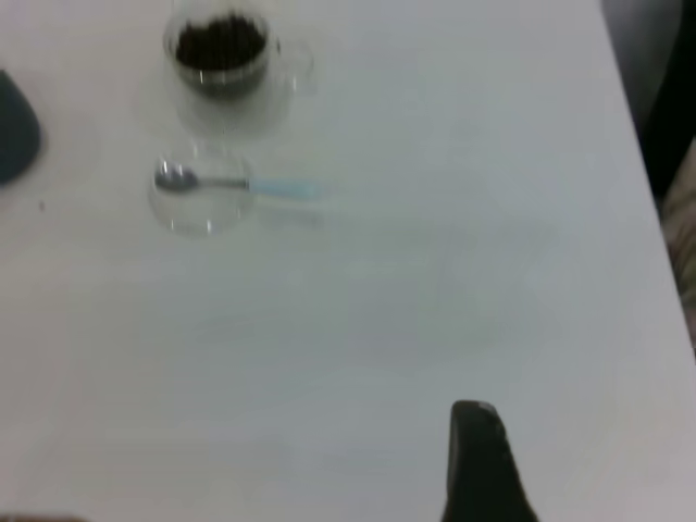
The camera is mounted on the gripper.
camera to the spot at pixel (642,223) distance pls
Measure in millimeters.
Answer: 547 millimeters.
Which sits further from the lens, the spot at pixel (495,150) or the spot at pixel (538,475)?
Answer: The spot at pixel (495,150).
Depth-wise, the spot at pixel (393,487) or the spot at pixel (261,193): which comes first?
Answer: The spot at pixel (393,487).
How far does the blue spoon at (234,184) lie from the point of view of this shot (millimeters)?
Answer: 560 millimeters.
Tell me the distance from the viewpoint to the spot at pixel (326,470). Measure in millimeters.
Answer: 449 millimeters.
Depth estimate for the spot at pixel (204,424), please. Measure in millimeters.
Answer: 464 millimeters.
